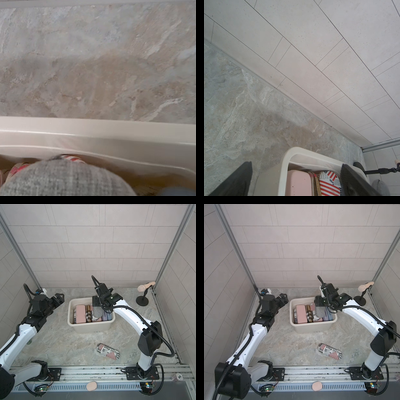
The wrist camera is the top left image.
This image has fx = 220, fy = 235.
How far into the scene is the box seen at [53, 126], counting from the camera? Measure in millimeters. 164
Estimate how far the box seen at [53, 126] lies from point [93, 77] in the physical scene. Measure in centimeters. 22.5
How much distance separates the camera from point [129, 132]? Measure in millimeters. 157
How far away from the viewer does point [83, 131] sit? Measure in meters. 0.160
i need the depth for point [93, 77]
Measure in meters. 0.382
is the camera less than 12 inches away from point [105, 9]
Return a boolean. false
